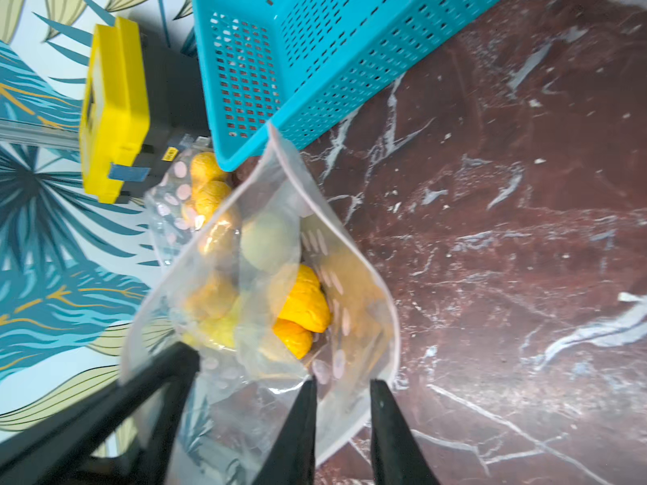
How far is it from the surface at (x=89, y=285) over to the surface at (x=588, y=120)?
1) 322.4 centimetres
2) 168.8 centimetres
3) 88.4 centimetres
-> 3
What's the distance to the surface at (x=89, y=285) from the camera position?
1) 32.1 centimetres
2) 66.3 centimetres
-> 2
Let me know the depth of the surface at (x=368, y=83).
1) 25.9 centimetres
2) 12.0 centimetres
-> 1
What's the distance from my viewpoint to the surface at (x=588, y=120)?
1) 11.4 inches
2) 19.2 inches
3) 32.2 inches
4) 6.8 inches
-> 4
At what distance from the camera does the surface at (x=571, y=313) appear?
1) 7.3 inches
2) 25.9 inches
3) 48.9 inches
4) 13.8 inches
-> 1
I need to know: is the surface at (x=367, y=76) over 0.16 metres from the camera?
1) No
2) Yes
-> 2
